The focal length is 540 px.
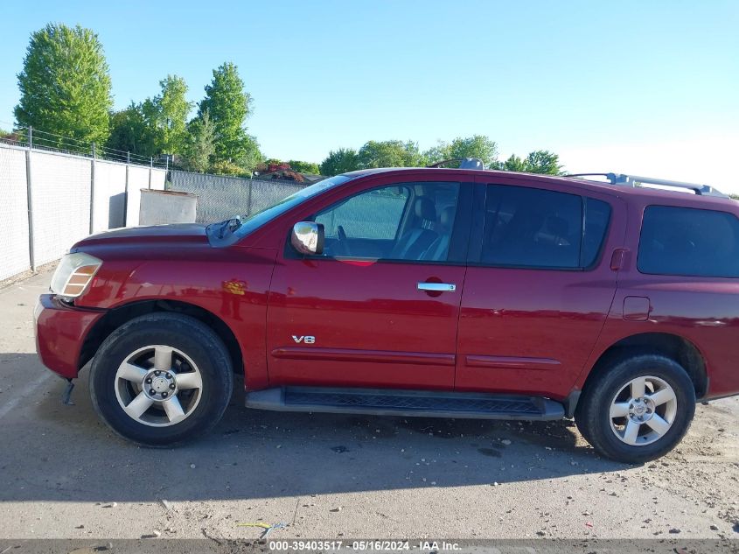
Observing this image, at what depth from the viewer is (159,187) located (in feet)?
59.4

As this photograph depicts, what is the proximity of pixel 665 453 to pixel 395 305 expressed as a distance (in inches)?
92.3

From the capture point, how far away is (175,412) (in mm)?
3533

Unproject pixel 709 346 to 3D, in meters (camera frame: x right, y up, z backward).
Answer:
(2.47, -0.50, -3.92)

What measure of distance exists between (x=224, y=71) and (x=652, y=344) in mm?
59081

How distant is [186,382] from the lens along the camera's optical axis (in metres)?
3.54

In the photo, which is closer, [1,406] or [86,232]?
[1,406]

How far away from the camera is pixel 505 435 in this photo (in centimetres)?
427

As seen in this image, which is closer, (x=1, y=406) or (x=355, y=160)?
(x=1, y=406)

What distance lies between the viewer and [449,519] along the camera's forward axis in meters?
3.07

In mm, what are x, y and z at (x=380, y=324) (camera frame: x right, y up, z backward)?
(76, -314, -3588)

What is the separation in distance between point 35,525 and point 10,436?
3.57 ft

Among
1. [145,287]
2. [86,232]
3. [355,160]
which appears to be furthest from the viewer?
[355,160]

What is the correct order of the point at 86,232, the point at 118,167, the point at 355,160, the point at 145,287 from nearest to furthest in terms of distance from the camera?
1. the point at 145,287
2. the point at 86,232
3. the point at 118,167
4. the point at 355,160

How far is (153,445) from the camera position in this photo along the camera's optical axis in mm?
3561

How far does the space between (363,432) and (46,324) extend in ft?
7.58

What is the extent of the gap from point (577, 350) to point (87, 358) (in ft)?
11.1

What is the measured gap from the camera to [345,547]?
2766 millimetres

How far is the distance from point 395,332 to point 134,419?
5.92ft

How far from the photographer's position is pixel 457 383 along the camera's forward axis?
376cm

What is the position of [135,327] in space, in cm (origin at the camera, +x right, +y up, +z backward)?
(-151, -33, -347)

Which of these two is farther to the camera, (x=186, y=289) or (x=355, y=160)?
(x=355, y=160)

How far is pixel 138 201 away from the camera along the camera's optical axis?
50.3 ft
